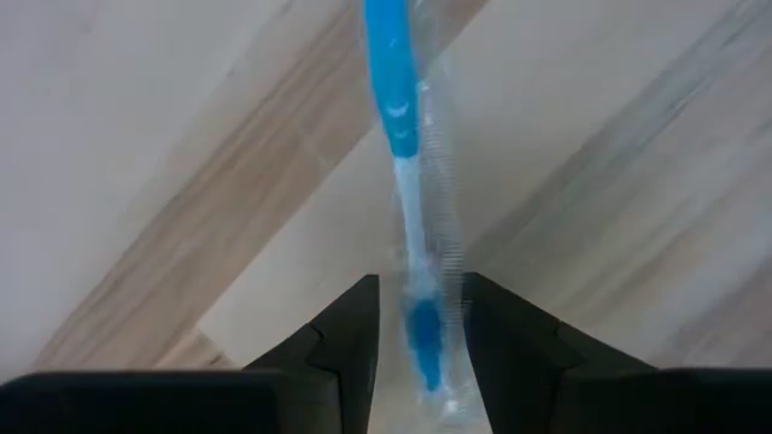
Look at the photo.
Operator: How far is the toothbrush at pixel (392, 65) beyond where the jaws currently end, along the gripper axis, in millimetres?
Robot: 15mm
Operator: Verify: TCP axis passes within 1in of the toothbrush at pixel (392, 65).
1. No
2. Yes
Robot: 1.
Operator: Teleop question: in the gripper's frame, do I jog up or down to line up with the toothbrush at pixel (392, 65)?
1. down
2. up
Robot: 2.
